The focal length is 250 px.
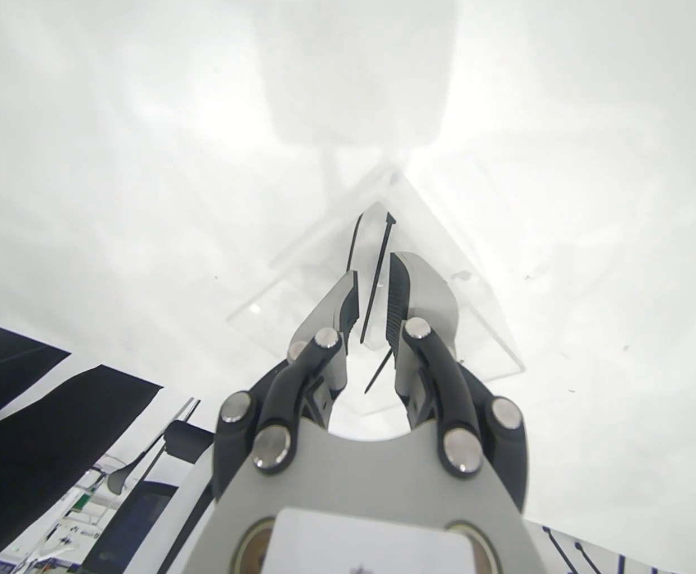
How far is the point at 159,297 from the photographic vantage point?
0.610ft

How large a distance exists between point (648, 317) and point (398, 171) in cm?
14.3

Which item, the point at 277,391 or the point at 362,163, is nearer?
the point at 277,391

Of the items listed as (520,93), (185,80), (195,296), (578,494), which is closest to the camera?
(520,93)

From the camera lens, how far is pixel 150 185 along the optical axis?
0.429 feet

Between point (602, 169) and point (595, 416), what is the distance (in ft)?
0.569

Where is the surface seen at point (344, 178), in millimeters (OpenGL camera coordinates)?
(-1, 48, -106)

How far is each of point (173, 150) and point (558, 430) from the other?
0.300 m

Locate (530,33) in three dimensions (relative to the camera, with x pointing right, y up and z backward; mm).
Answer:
(55, 77, -66)

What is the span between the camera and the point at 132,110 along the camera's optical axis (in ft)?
0.360

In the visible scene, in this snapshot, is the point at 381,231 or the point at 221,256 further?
the point at 221,256

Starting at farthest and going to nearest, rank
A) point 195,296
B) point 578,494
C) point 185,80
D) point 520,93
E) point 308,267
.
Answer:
point 578,494, point 195,296, point 308,267, point 185,80, point 520,93

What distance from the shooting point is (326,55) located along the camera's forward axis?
0.082 m

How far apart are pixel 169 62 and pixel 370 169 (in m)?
0.085

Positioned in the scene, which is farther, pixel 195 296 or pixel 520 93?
pixel 195 296

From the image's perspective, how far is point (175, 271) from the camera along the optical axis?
0.166 m

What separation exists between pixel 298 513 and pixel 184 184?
0.138 meters

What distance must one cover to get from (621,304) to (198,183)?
21.3 centimetres

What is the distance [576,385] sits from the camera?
15.0cm

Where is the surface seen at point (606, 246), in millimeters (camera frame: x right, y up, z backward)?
(111, 17, -97)

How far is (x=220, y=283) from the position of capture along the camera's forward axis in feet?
0.535

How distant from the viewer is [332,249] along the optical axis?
12.9cm

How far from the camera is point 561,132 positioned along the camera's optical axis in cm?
7.8
